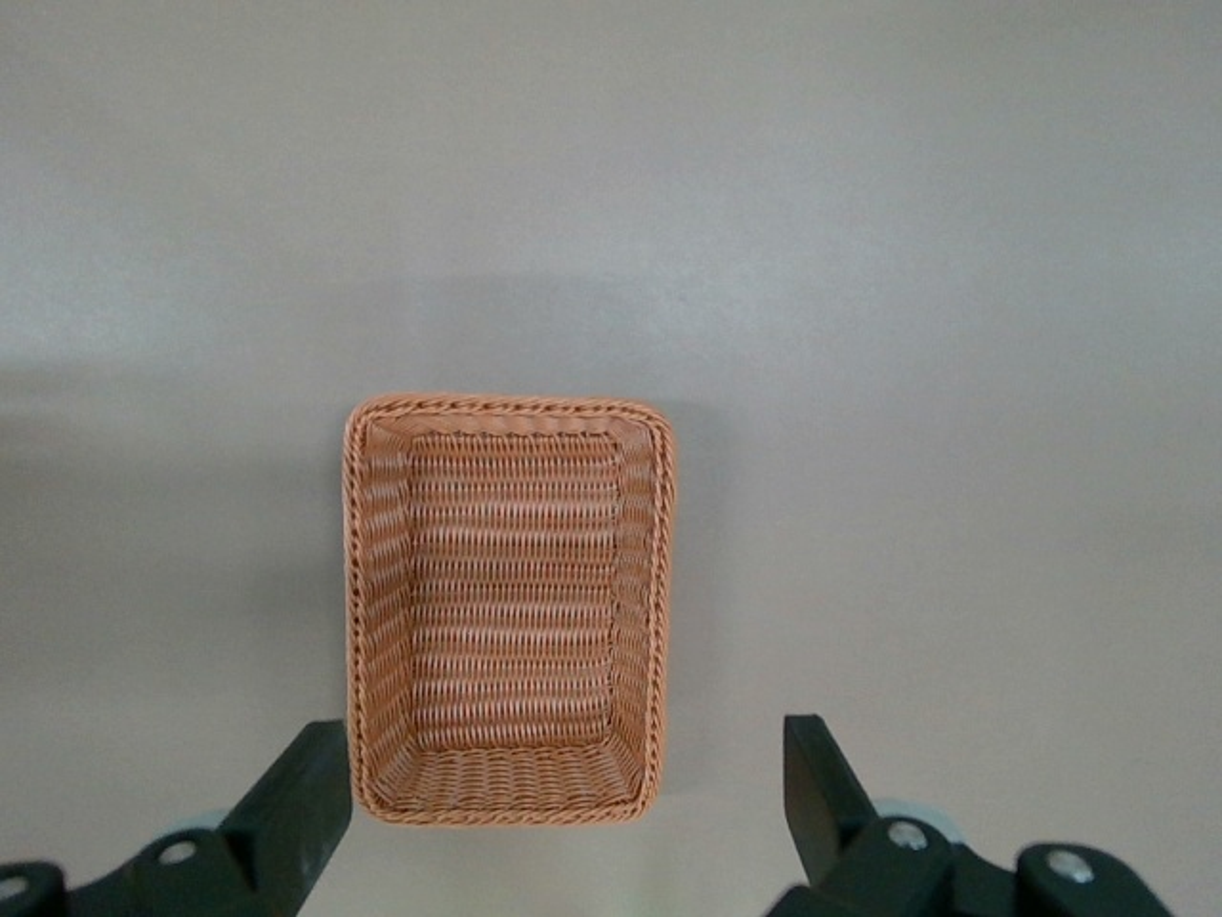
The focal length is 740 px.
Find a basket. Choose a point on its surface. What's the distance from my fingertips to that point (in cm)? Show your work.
Where the fingertips would meet: at (567, 730), depth ≈ 16.4 cm
Basket: at (506, 520), depth ≈ 60.9 cm
Ahead = object depth - fingertip depth = 60.9 - 16.4 = 44.5 cm
Right of the fingertips ≈ -7.9 cm
Down from the fingertips ≈ -1.1 cm
Straight-line distance = √(ahead² + right² + down²) = √(44.5² + (-7.9)² + (-1.1)²) = 45.2 cm
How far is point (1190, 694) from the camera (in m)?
0.661
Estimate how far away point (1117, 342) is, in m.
0.612
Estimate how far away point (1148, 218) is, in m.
0.597
